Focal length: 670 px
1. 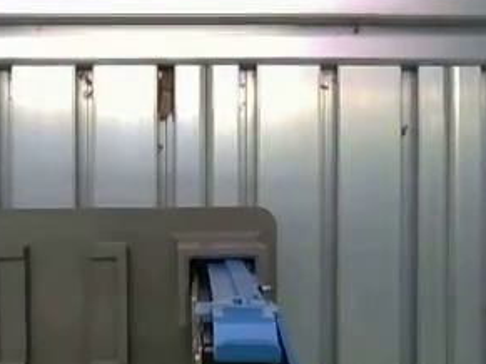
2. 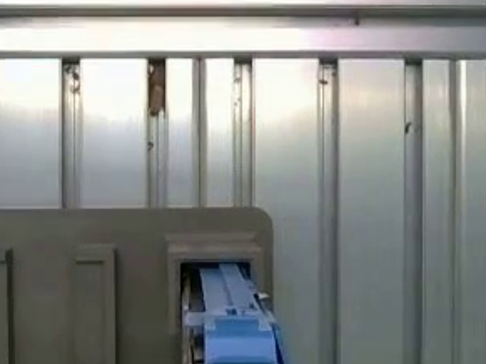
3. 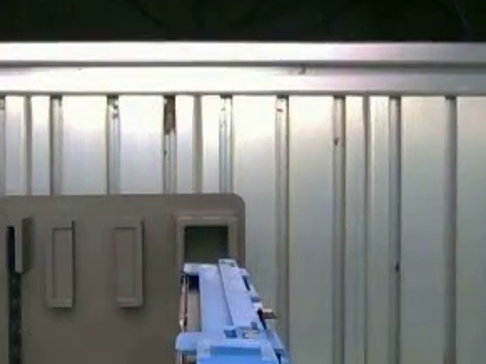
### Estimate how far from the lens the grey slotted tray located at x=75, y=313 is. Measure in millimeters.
about 452 mm

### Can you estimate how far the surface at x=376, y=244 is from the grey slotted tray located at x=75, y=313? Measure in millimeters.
about 216 mm

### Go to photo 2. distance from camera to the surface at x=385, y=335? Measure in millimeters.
about 317 mm

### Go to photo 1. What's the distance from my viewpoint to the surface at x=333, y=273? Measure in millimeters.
about 332 mm

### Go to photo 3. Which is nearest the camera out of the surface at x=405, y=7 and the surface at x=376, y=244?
the surface at x=376, y=244

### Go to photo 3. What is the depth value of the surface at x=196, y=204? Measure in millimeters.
about 458 mm

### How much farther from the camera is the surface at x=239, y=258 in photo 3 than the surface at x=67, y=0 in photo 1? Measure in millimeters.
146 mm

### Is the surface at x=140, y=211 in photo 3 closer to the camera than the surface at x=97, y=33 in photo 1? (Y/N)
N

